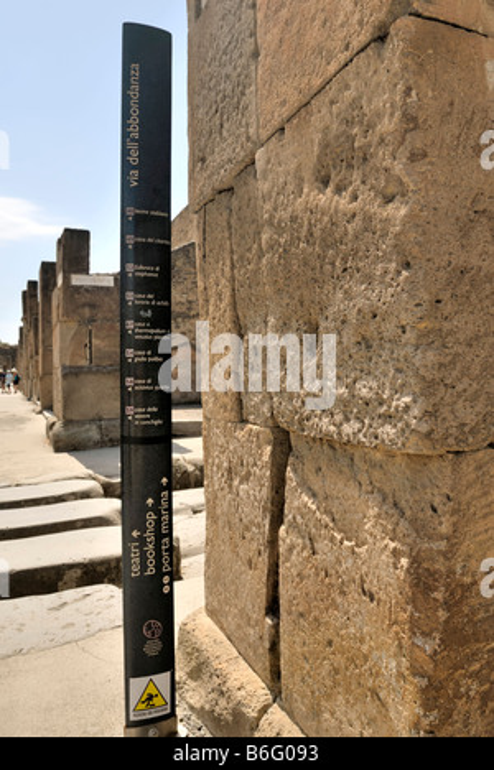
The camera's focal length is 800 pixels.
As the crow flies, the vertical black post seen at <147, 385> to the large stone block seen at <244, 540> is 1.8 feet.
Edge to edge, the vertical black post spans 0.4 feet.
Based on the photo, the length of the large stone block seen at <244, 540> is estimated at 2.4 feet.
